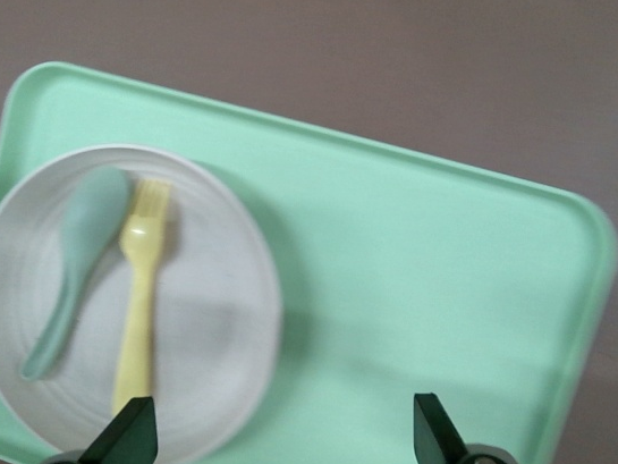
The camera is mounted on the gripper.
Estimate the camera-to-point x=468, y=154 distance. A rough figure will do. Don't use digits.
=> Twenty-five centimetres.
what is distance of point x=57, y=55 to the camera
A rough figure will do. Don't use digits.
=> Twenty-nine centimetres.
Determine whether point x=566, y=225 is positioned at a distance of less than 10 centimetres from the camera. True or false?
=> False.
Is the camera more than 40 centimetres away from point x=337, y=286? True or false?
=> False.
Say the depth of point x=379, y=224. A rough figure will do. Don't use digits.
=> Twenty-six centimetres.
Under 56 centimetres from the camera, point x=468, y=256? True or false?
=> True.
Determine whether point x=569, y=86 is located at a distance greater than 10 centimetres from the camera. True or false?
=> True.
